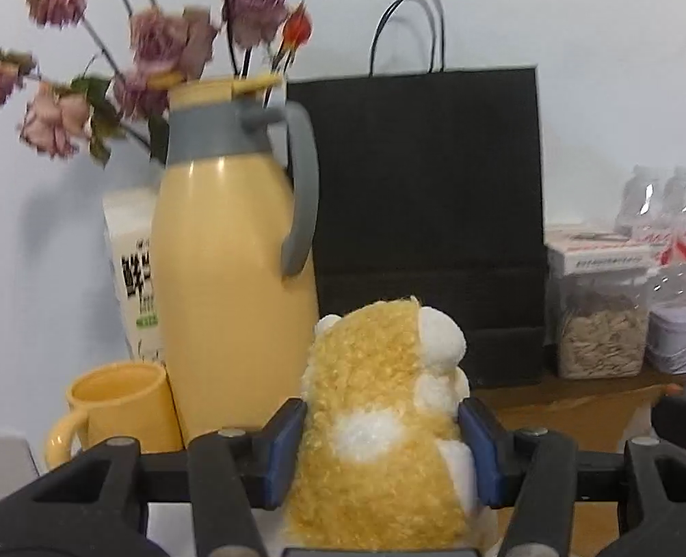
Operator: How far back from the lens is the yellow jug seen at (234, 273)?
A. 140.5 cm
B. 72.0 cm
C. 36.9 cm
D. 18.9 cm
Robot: C
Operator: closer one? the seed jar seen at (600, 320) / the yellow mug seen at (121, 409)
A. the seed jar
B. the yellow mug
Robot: B
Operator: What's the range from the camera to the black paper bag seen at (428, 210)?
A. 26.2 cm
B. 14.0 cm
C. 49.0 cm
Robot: C
